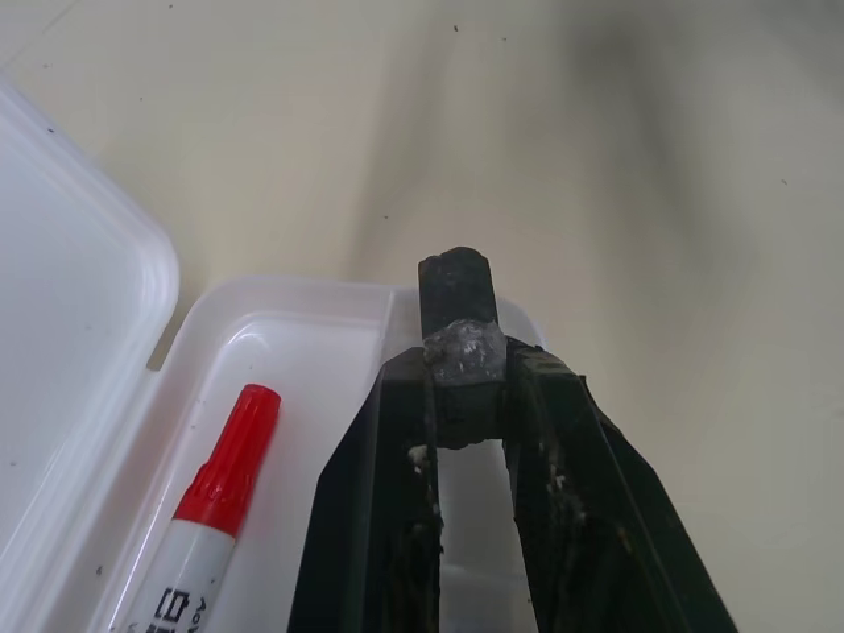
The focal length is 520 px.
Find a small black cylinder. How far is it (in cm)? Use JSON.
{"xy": [458, 306], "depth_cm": 9.8}
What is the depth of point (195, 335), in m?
0.140
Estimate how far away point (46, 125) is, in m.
0.111
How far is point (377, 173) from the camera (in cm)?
18.1
